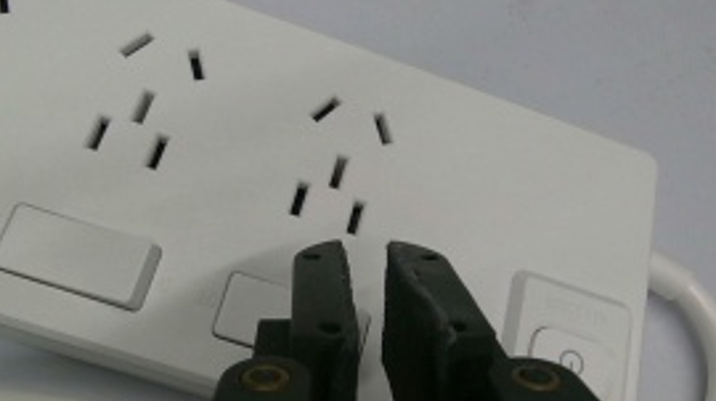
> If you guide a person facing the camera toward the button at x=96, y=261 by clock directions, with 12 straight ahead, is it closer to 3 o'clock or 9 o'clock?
3 o'clock
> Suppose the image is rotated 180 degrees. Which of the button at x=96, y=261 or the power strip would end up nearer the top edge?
the button
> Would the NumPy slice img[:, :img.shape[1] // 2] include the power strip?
yes
